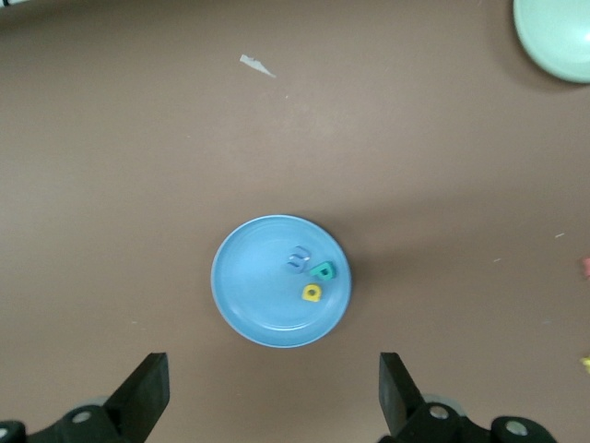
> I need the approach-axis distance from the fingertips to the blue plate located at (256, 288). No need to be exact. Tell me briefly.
Estimated 36 centimetres.
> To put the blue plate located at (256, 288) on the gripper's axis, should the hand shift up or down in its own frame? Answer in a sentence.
Move the gripper down.
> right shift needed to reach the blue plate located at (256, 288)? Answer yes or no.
no
